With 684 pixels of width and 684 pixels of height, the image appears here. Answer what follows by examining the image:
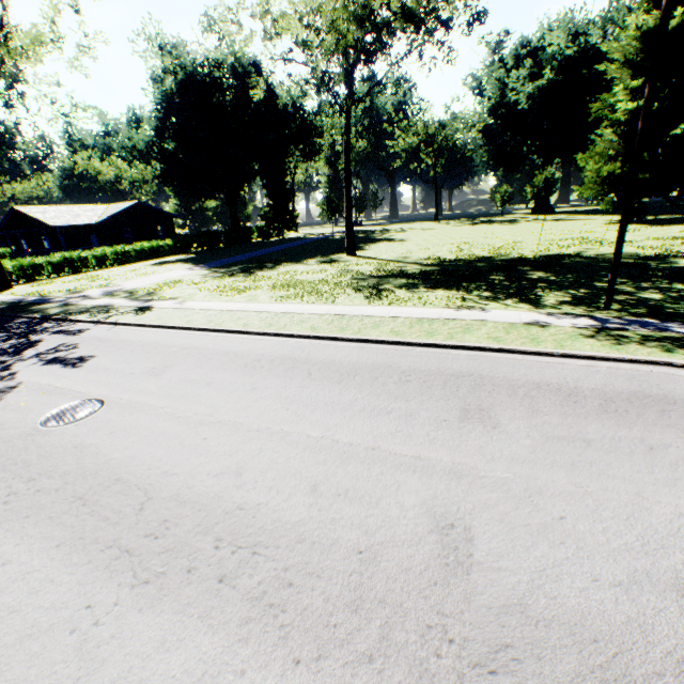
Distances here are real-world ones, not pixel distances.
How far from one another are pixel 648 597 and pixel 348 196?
2699 centimetres

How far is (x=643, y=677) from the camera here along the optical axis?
2662 mm

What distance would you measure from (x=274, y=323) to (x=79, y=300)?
14096 mm

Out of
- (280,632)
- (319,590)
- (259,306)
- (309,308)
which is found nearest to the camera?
(280,632)

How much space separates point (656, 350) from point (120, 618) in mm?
10444

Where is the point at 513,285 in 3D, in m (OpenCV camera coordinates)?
(7.23, -2.37, 14.42)

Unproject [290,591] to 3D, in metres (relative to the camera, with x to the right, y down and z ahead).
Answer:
(-0.53, 2.55, 3.50)

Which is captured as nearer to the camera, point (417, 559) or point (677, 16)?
point (417, 559)

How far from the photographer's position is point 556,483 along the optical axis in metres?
4.48

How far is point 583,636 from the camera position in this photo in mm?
2939

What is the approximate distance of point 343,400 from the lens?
691cm

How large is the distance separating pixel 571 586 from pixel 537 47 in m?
72.3

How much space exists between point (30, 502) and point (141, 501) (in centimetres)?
172

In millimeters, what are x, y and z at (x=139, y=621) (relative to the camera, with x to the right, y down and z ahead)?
(-1987, 2742, 3355)

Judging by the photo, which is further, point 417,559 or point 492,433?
point 492,433

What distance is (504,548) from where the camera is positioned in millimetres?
3725

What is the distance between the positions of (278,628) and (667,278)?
17.7m

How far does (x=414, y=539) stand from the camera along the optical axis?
154 inches

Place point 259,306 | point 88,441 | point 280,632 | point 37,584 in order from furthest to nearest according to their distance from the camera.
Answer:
point 259,306 → point 88,441 → point 37,584 → point 280,632

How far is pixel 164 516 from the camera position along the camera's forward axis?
14.8ft

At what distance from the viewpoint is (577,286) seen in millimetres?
13430

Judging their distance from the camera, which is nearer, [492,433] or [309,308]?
[492,433]

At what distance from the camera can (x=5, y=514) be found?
4797 mm
